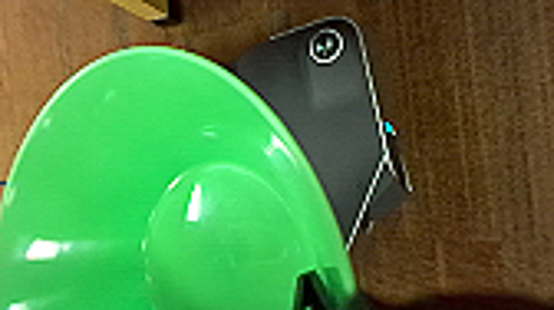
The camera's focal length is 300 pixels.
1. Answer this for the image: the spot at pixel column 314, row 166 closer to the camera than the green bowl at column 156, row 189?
No
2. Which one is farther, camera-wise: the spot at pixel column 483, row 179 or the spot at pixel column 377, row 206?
The spot at pixel column 483, row 179
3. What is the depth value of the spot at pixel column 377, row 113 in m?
Roughly 0.436 meters
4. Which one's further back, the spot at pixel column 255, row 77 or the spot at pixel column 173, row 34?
The spot at pixel column 173, row 34
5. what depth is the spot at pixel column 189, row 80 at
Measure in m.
Roughly 0.154 meters
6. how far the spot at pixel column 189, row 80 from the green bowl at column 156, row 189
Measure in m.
Roughly 0.078 meters
